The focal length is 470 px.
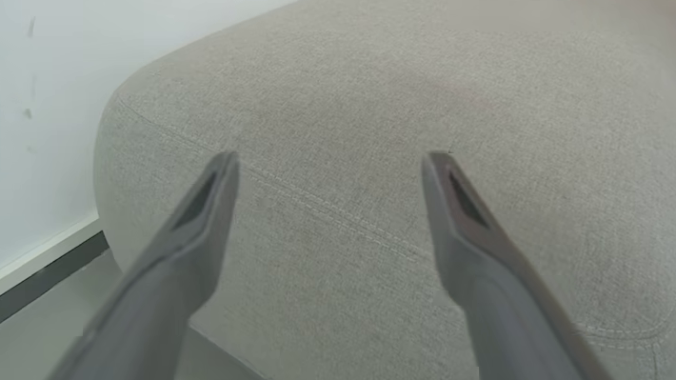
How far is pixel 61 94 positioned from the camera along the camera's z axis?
53.3 centimetres

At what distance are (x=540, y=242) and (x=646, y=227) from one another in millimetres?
88

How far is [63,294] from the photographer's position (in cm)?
61.6

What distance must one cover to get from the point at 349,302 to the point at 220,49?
300 mm

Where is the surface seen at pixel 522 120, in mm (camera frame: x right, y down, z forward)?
(165, -62, 406)

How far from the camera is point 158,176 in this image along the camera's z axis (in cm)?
41.0

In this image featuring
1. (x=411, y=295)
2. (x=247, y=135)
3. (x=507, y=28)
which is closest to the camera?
(x=411, y=295)

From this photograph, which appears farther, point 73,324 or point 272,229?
point 73,324

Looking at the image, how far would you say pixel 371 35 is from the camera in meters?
0.52

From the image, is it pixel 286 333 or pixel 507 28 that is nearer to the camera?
pixel 286 333

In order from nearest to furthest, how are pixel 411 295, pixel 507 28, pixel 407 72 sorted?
pixel 411 295 < pixel 407 72 < pixel 507 28

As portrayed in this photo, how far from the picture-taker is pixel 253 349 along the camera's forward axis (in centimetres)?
43.3

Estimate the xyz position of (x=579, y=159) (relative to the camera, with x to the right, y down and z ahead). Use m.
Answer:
(0.197, -0.025, 0.373)

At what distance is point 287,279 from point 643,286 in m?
0.25

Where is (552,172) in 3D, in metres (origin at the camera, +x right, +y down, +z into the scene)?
(0.169, -0.014, 0.361)

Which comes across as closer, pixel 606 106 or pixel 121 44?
pixel 606 106

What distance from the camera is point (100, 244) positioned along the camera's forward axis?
26.06 inches

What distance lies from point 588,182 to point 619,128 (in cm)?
9.7

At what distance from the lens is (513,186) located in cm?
34.9

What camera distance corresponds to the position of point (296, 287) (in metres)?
0.37

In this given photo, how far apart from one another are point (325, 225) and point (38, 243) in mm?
451

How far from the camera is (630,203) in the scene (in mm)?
348

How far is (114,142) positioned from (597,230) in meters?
0.42
